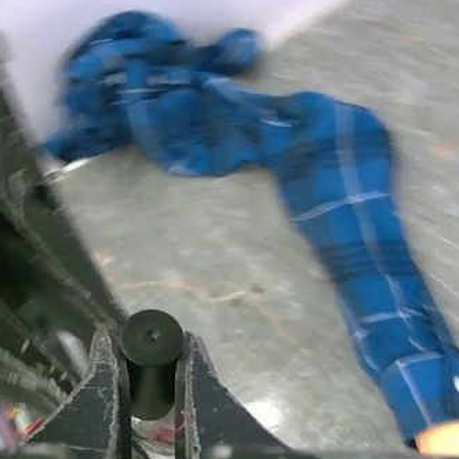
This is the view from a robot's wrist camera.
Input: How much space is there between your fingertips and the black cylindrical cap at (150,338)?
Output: 25 millimeters
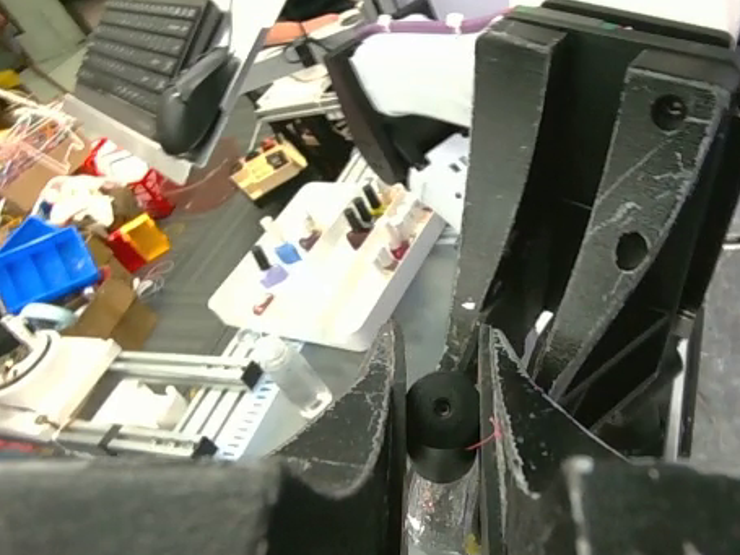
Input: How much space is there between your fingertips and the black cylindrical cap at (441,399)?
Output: 28 millimeters
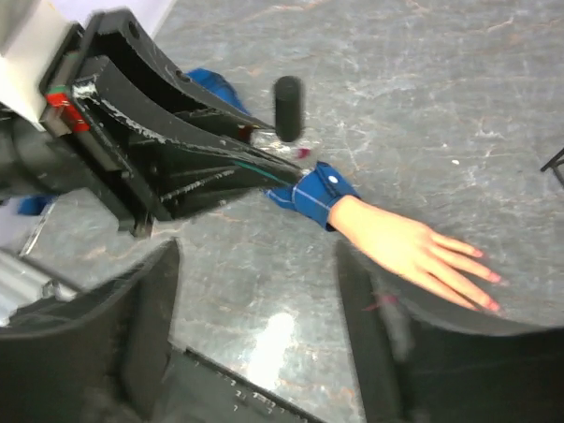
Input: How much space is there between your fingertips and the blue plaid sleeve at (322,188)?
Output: 316 millimeters
